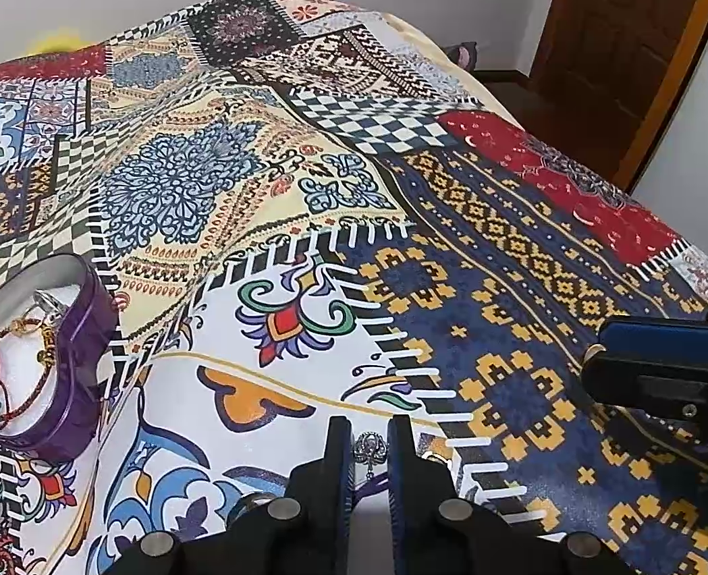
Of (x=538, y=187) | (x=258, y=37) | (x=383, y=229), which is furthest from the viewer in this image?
(x=258, y=37)

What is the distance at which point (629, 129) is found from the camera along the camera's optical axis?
139.0 centimetres

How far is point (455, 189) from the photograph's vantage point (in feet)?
0.821

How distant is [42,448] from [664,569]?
234 mm

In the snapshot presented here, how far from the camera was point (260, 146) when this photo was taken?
0.795 feet

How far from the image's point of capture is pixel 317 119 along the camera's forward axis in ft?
1.021

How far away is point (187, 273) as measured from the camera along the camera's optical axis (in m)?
0.200

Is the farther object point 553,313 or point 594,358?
point 553,313

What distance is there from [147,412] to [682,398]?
17.9cm

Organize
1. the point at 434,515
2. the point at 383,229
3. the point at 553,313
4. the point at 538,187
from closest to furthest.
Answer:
the point at 434,515, the point at 553,313, the point at 383,229, the point at 538,187

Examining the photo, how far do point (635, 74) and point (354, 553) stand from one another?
1.911 meters

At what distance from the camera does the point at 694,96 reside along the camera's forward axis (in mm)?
729

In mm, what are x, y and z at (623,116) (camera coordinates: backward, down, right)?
(-1402, -769, 1136)

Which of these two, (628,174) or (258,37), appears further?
(628,174)

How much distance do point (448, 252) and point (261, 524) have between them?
0.523ft

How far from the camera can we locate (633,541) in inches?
3.38

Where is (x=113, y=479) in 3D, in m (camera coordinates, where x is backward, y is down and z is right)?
(-0.120, 0.067, -0.089)

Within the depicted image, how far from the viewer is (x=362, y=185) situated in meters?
0.228

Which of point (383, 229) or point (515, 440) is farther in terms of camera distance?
point (383, 229)

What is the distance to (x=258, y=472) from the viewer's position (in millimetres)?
115

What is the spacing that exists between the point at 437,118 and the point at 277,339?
25.3cm

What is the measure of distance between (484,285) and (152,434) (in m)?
0.149

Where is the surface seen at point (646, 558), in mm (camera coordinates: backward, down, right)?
(-79, 77, 86)
